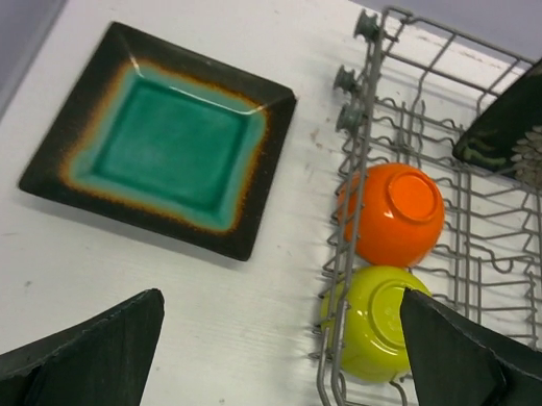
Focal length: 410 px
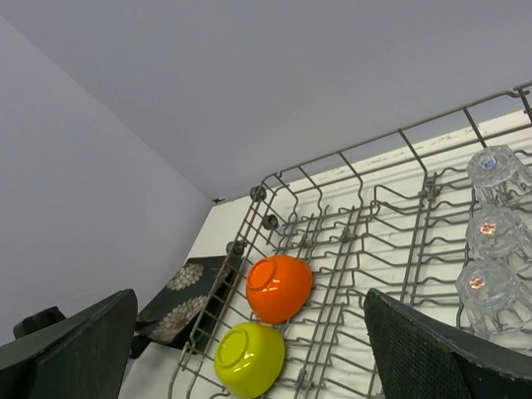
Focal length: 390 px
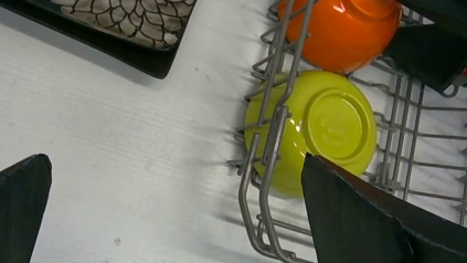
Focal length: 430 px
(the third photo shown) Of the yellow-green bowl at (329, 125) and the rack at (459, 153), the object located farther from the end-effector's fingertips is the rack.
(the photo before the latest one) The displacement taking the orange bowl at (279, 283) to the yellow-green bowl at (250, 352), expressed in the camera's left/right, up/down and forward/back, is 4.2 centimeters to the left, 8.8 centimeters down and 4.8 centimeters back.
